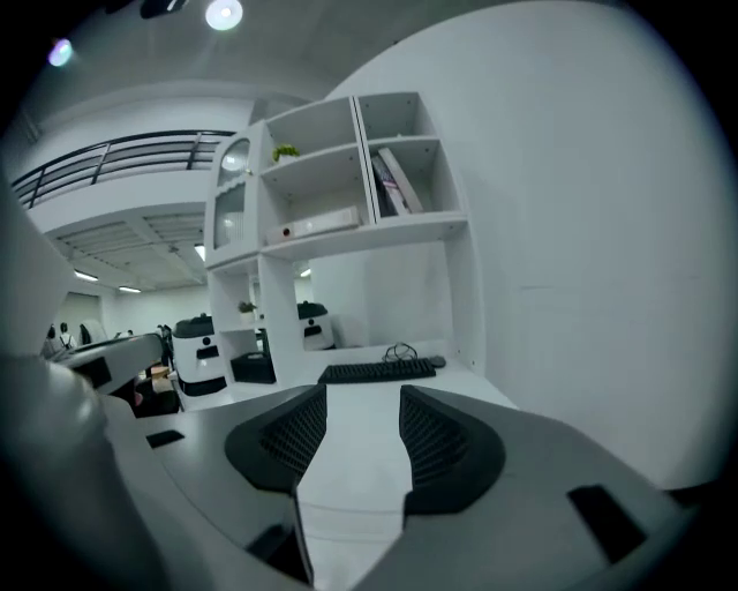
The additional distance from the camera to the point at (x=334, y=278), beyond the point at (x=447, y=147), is 110.6 centimetres.
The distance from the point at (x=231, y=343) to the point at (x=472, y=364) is 94.2 centimetres.
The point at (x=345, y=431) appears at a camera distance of 35.8 centimetres.
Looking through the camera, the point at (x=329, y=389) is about 56.4 centimetres away.
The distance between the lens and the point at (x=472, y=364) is 53.2 centimetres.
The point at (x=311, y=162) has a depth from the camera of 50.9 centimetres.
